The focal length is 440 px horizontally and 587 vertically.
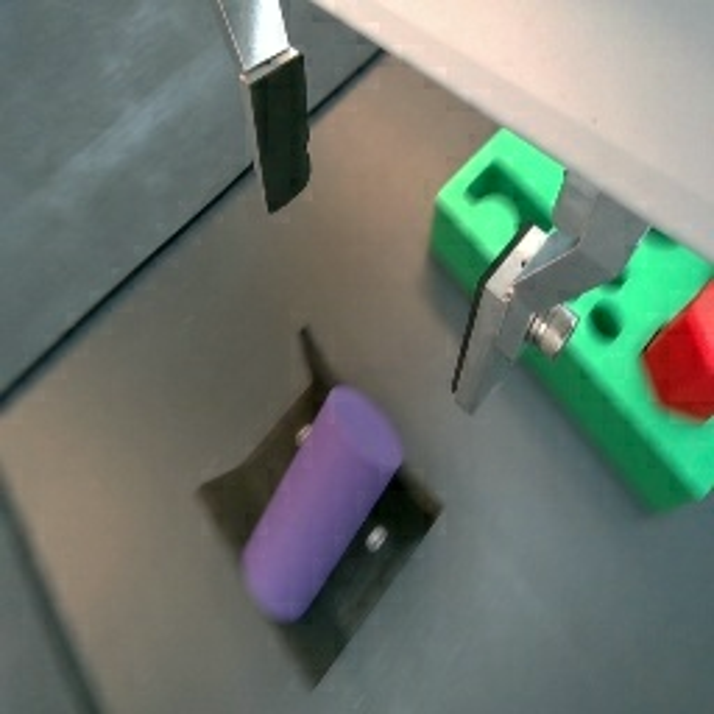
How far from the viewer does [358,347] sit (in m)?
0.36

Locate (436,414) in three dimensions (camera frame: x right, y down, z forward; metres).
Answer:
(0.067, 0.033, 0.336)

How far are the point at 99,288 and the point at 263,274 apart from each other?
5.53 inches

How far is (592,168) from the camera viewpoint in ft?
0.23

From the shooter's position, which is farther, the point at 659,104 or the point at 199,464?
the point at 199,464

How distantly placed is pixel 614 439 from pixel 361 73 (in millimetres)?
347

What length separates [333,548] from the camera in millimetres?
245

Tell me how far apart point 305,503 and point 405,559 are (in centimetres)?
9.7

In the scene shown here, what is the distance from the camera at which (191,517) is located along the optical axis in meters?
0.32

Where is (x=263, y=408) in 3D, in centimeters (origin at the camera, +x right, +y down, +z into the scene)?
(-6.7, 3.1, 34.3)

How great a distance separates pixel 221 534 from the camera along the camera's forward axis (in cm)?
28.0

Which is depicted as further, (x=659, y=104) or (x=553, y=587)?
(x=553, y=587)

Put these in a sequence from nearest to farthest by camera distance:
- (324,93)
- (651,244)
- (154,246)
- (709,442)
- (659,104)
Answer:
(659,104) < (709,442) < (651,244) < (154,246) < (324,93)

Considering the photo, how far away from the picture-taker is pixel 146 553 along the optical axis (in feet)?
1.03

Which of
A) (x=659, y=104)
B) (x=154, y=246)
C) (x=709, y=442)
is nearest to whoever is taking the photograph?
(x=659, y=104)

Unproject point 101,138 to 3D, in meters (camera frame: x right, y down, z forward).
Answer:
(-0.204, -0.136, 0.357)

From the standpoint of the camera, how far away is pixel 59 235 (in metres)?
0.35

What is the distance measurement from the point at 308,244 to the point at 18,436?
0.26 m

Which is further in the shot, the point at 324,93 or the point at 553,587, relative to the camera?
the point at 324,93

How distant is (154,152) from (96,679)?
308 millimetres

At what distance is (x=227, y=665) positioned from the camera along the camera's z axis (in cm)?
29.0

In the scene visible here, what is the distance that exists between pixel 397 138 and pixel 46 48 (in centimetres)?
29.5

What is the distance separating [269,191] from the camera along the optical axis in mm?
145
